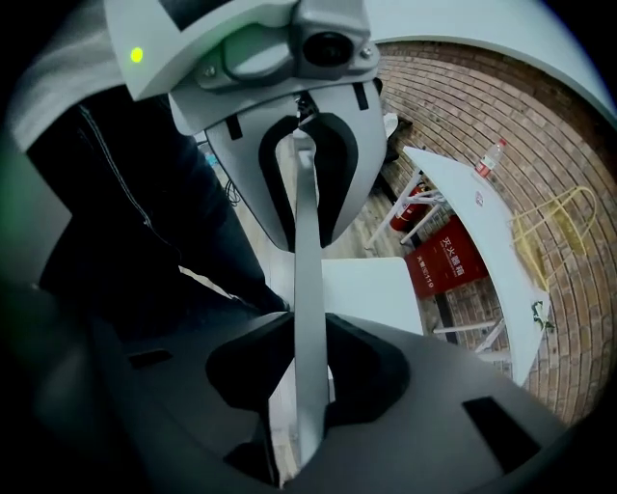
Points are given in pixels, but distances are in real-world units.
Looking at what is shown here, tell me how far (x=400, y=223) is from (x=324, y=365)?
4.260 ft

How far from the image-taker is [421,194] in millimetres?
612

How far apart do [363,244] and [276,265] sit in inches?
26.22

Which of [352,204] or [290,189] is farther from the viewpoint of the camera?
[290,189]

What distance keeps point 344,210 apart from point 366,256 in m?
1.019

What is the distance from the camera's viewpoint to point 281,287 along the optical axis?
0.913 m

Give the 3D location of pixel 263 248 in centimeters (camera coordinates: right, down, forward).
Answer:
(-34.0, 2.4, 103.1)

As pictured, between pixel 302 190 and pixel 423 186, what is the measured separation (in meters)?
1.157

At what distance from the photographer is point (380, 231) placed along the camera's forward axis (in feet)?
2.778

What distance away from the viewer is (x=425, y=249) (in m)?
0.803

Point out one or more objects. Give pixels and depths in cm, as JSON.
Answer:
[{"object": "rail", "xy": [309, 270], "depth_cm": 9.3}]

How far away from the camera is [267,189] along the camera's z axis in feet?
0.271

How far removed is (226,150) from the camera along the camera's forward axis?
0.207 feet

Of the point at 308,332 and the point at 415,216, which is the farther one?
the point at 415,216

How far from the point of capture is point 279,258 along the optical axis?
1001 mm

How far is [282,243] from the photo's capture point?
4.31 inches

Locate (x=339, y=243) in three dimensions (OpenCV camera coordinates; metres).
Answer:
(0.218, -0.011, 1.069)

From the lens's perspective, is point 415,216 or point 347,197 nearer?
point 347,197
